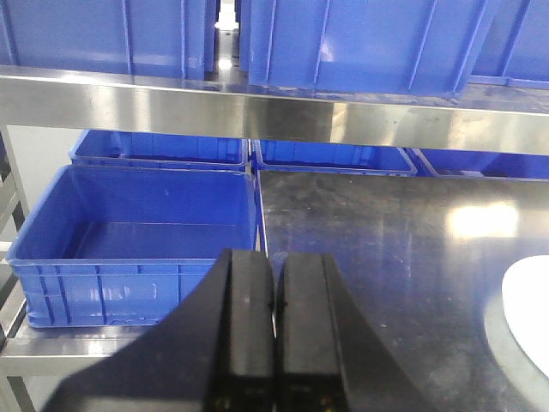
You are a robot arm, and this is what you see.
Tell me how far into the scene the surface at (52, 21) sits, measured from the camera. In cm, please. Digits only.
Answer:
49
Give me the range from the camera to the surface at (184, 334). In cm, please. Digits only.
Answer:
8
Is the surface at (153, 265) nearer to the point the photo was taken from than the surface at (269, 224)? (yes/no)
Answer:
No.
How far into the scene is the surface at (396, 351), counting from the camera? In cm, please. Digits only.
Answer:
33
Guess how far the surface at (314, 263) is from the lens. In cm, please. Digits only.
Answer:
11
